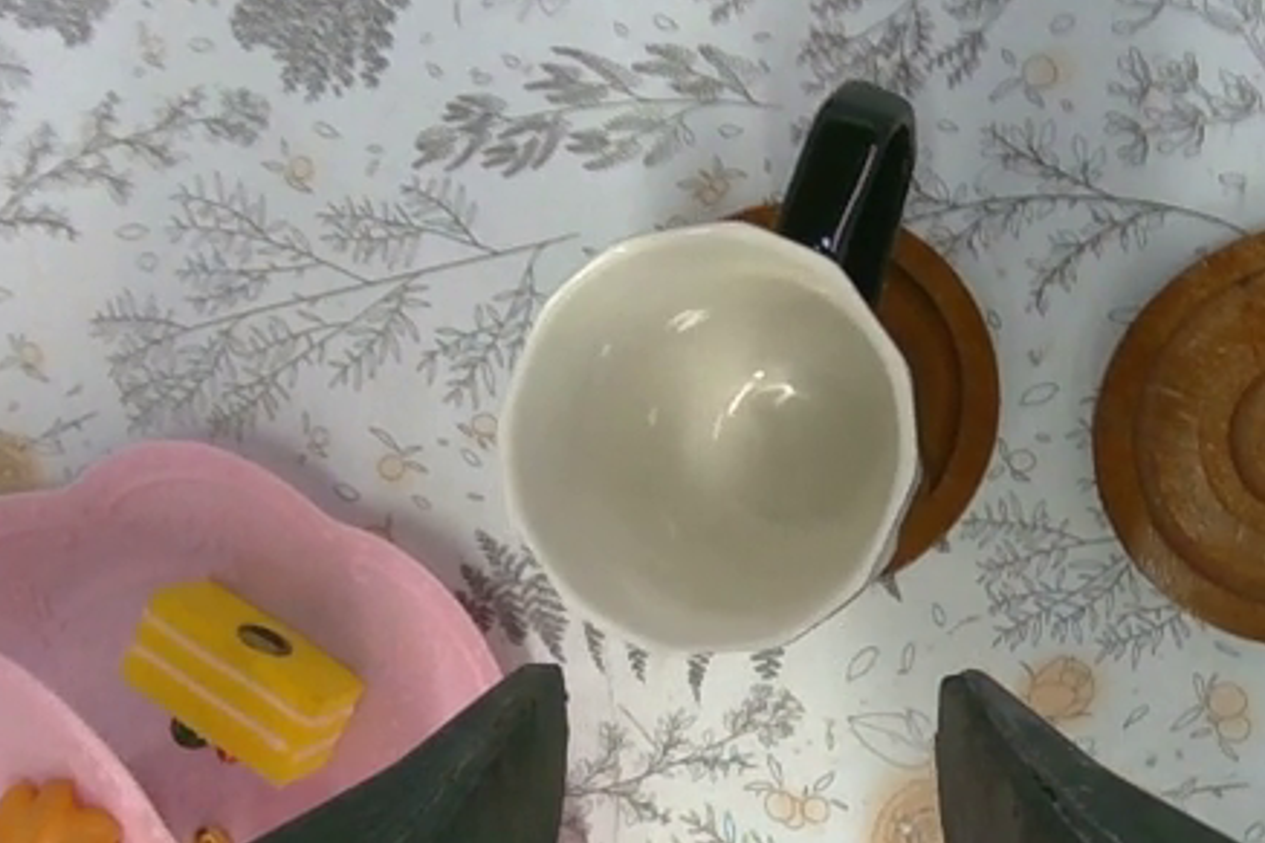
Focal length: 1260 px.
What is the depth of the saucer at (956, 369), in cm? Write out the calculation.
Physical size ~ 7.7 cm
Opposite edges: (934, 249), (944, 533)
Size in the image = sqrt((944 - 934)**2 + (533 - 249)**2) = 284 px
Distance = focal length * physical size / size in the image = 1260 * 7.7 / 284 = 34.2 cm
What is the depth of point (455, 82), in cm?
37.2
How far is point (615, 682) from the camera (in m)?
0.378
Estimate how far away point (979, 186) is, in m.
0.342
